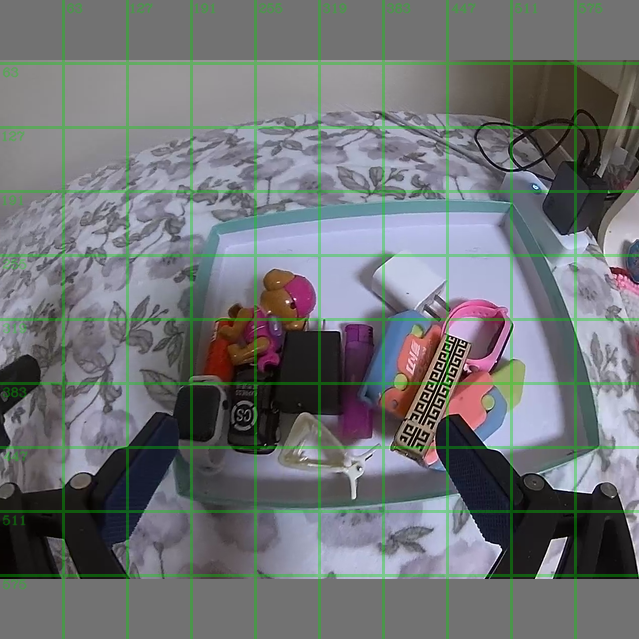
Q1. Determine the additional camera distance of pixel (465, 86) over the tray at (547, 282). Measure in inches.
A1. Around 6.3 in

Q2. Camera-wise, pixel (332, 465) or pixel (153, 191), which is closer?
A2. Pixel (332, 465)

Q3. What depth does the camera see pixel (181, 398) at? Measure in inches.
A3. Around 6.8 in

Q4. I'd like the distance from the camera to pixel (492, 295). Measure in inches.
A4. Around 9.0 in

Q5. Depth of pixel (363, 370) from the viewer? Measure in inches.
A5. Around 8.0 in

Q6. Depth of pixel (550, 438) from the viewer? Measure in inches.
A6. Around 6.7 in

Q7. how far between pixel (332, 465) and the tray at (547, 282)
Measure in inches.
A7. Around 8.7 in

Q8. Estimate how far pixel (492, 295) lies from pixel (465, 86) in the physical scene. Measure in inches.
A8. Around 16.0 in

